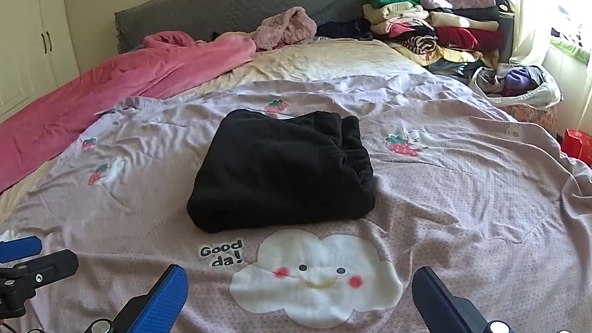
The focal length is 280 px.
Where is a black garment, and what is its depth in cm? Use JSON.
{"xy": [305, 169], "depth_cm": 28.1}
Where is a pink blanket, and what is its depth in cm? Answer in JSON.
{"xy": [171, 62], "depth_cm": 96.3}
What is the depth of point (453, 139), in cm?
39.7
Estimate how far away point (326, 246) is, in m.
0.263
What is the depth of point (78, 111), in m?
0.741
